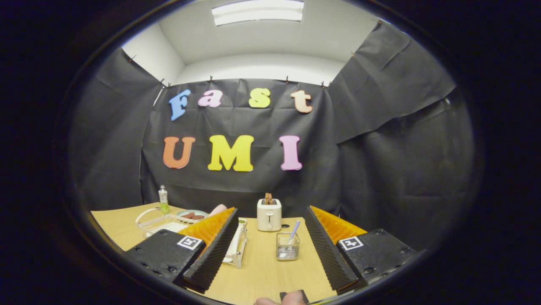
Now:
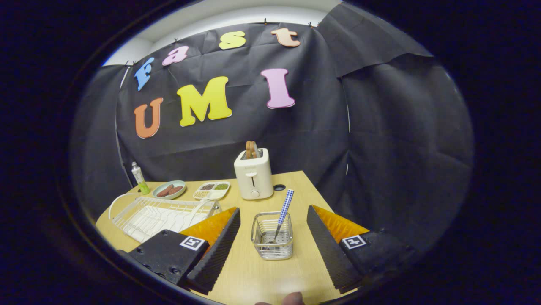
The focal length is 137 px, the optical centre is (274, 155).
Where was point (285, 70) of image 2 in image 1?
[298, 137]
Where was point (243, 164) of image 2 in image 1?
[263, 207]
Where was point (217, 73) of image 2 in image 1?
[245, 131]
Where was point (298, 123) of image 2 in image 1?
[302, 183]
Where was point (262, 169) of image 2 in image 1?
[277, 212]
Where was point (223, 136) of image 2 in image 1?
[243, 185]
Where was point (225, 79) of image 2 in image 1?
[251, 138]
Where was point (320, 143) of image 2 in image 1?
[318, 198]
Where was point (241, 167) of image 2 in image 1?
[262, 209]
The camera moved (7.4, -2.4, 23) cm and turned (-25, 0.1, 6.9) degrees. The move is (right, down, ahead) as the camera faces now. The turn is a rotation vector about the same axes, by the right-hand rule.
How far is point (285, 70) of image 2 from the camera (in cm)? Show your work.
Match in image 1: (298, 137)
Lens distortion: too large to triangulate
Depth ≈ 69.8 cm
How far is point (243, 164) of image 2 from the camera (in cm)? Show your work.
Match in image 1: (263, 207)
Lens distortion: too large to triangulate
Depth ≈ 44.9 cm
